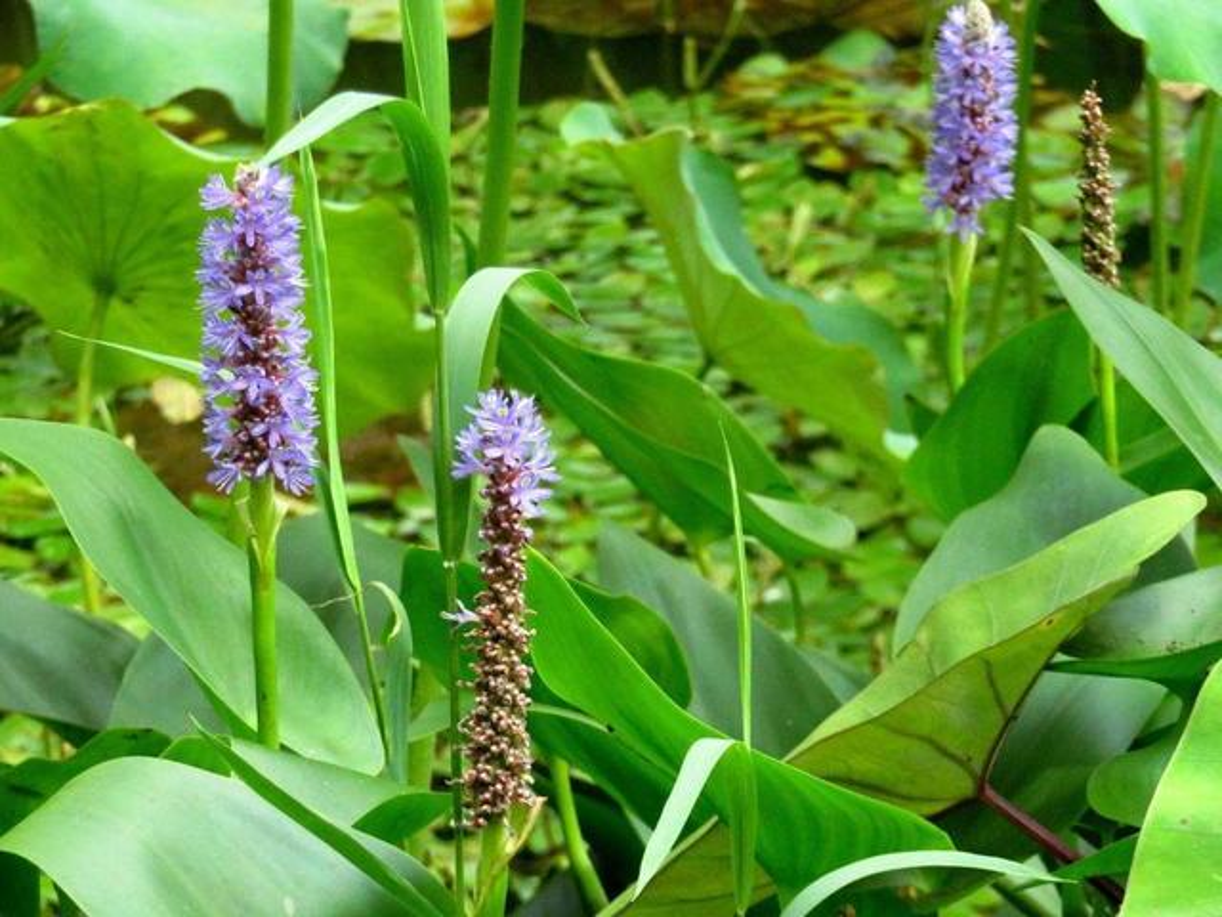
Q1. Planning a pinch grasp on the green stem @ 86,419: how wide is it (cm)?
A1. 0.7

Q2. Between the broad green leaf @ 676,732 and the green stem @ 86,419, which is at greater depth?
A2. green stem

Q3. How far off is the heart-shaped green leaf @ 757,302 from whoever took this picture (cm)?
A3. 155.4

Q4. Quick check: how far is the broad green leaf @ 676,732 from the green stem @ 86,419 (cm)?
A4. 50.5

